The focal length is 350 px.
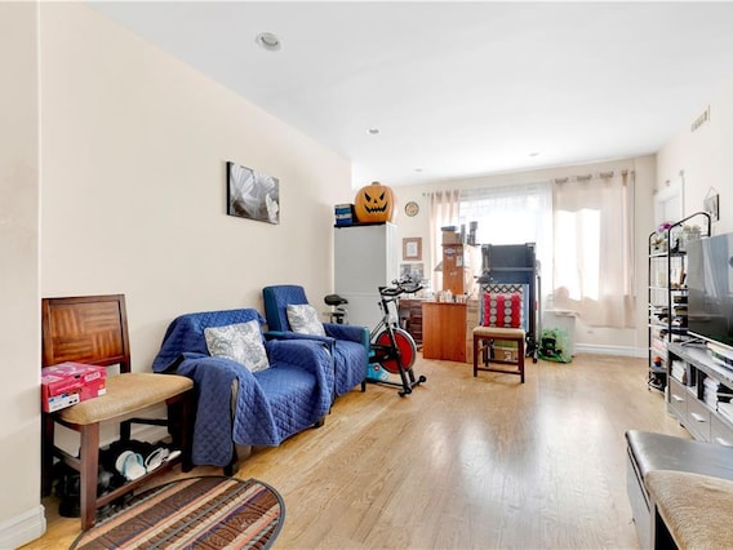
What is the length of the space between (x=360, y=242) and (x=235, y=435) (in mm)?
2530

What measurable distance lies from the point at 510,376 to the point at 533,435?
1.45 meters

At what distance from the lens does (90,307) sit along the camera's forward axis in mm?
1967

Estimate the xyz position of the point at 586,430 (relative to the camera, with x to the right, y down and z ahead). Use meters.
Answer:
(1.55, 1.10, 2.37)

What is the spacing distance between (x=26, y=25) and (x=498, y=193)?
504 centimetres

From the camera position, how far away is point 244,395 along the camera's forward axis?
1.94 meters

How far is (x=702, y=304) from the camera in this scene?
6.89 feet

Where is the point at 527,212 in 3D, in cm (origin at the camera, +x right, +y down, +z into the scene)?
(238, -92, 500)

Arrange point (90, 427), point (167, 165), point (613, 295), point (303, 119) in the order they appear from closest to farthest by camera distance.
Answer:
point (90, 427) < point (167, 165) < point (303, 119) < point (613, 295)

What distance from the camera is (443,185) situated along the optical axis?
222 inches

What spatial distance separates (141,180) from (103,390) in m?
1.32

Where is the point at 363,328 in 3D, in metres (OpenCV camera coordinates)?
(-0.02, 0.51, 3.27)

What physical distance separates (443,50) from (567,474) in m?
2.69

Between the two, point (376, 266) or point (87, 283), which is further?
point (376, 266)

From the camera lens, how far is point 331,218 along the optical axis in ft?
14.0

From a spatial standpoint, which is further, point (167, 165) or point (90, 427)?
point (167, 165)

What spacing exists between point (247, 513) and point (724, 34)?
3882mm

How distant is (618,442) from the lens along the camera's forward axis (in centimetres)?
219

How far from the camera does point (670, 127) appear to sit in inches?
137

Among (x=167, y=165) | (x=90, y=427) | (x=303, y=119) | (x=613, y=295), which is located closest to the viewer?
(x=90, y=427)

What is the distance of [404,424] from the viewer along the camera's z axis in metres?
2.56

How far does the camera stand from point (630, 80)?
104 inches

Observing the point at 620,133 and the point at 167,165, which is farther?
the point at 620,133
